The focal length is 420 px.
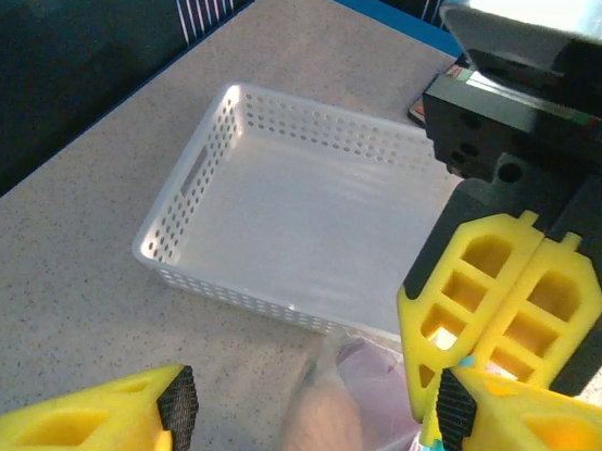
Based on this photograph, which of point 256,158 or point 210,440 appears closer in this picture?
point 210,440

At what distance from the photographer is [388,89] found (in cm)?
64.1

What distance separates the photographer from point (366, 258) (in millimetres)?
497

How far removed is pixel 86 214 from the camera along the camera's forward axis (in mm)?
515

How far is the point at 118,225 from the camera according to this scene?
1.669 feet

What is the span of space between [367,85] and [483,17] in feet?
1.99

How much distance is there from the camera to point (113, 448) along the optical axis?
61 millimetres

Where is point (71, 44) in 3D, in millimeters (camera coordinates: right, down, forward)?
(-278, -219, 516)

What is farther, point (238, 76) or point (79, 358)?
point (238, 76)

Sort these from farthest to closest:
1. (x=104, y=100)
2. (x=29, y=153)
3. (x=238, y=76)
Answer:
(x=238, y=76), (x=104, y=100), (x=29, y=153)

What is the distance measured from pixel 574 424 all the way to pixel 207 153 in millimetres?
475

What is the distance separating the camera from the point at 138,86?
2.081 ft

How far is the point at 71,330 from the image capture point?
1.461 feet

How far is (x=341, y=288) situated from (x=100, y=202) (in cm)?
31.3

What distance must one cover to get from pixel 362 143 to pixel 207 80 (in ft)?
0.86

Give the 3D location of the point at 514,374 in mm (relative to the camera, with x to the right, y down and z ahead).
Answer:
(56, 39, 109)

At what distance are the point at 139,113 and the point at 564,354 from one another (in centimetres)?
60.5

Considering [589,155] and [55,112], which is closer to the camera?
[589,155]

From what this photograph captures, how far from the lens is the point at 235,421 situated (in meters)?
0.41

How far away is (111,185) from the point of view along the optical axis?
1.763ft

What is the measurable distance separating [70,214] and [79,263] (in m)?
0.07

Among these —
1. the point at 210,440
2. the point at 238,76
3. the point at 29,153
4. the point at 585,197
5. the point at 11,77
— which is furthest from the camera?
the point at 238,76

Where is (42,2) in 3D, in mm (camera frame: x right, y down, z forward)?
(-281, -243, 467)
